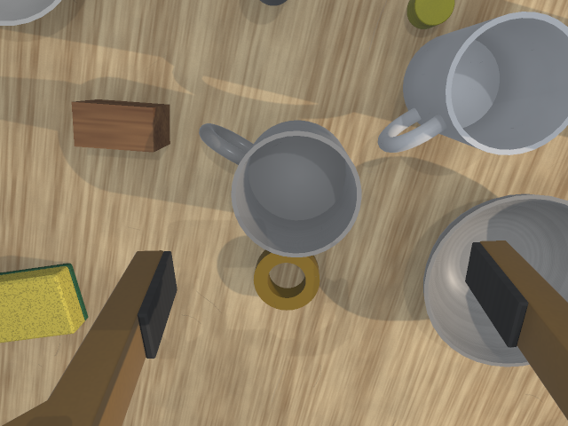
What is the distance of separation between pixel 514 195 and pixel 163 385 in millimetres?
347

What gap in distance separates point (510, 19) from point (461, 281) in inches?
8.76

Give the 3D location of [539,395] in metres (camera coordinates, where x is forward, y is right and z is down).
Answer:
(0.419, 0.237, 0.169)

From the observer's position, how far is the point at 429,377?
1.371 feet

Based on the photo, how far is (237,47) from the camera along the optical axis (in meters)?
0.343

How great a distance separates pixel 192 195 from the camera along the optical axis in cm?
37.7

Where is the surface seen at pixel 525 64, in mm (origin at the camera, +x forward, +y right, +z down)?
(295, 158, -97)

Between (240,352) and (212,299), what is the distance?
0.059 meters

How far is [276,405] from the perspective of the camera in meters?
0.433

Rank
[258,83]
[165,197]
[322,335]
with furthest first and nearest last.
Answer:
[322,335] → [165,197] → [258,83]

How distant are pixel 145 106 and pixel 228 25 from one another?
3.52 inches

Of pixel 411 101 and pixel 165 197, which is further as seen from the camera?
pixel 165 197

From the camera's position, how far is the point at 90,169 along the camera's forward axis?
374mm

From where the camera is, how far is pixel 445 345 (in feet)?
1.338

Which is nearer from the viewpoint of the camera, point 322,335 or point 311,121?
point 311,121

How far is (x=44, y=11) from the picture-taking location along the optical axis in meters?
0.309

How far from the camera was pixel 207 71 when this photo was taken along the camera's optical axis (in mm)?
348

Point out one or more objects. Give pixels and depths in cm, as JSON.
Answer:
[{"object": "block", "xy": [121, 125], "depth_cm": 31.9}, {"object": "bowl", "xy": [449, 289], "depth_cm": 38.2}, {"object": "sponge", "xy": [40, 303], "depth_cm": 37.9}, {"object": "cylinder", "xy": [429, 12], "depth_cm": 30.8}, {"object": "mug", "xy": [290, 186], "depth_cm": 36.8}]
